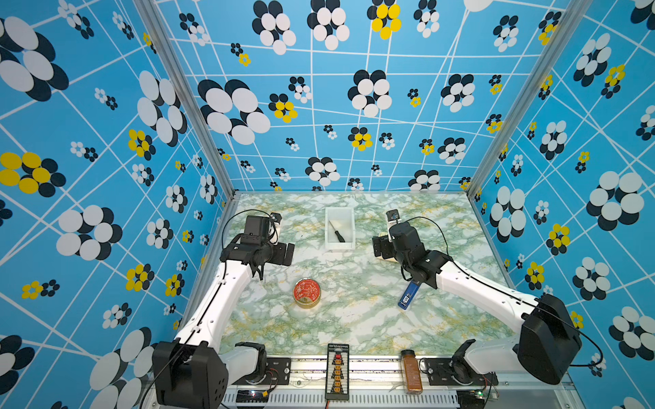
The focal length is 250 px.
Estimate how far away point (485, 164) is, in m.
1.097
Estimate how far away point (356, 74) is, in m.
0.860
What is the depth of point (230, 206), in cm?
121.3
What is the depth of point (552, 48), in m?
0.761
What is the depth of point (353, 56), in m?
0.823
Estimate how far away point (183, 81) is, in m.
0.844
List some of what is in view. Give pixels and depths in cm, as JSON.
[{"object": "black power strip orange plugs", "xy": [337, 388], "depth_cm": 70.6}]
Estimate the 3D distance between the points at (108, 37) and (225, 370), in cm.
80.6
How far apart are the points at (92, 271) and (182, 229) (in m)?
0.334
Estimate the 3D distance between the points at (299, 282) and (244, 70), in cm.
74.8
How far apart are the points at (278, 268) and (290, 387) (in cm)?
39.4
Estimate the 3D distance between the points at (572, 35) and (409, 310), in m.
0.968
